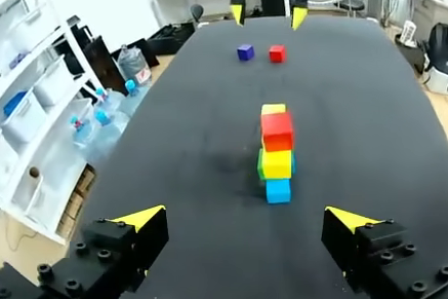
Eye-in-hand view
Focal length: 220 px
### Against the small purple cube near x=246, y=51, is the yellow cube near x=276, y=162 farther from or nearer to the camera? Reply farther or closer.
Closer

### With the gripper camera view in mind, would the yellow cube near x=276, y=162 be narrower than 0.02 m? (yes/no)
No

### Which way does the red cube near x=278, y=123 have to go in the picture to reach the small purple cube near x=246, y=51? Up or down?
Up

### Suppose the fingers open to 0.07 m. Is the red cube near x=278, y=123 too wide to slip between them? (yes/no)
No

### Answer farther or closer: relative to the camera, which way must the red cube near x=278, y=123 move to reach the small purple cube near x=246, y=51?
Farther

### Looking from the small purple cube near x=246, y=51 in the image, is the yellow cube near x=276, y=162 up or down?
Down

